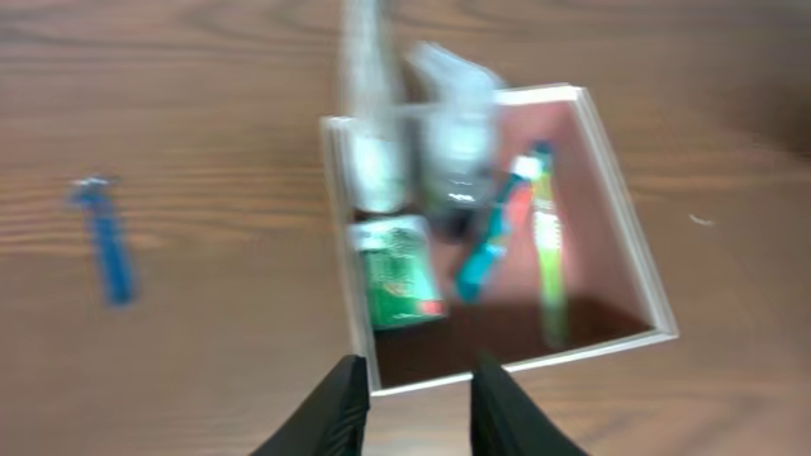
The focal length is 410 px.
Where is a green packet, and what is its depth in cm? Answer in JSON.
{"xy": [389, 240], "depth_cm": 33.0}
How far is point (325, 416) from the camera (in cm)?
6.5
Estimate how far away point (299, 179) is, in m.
0.380
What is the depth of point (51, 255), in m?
0.351
